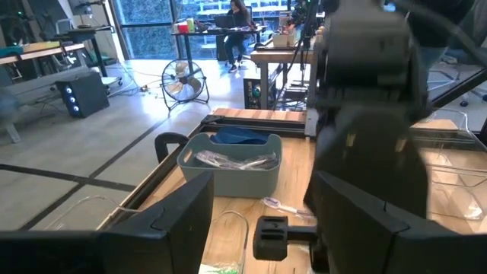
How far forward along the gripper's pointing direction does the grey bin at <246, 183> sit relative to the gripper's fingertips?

In the gripper's forward direction, the gap from the tips to the grey bin at <246, 183> measures 0.310 m.

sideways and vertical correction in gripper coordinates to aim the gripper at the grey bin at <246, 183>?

The alignment correction needed for the grey bin at <246, 183> in the end effector's frame is 0.009 m to the left and 0.181 m down.

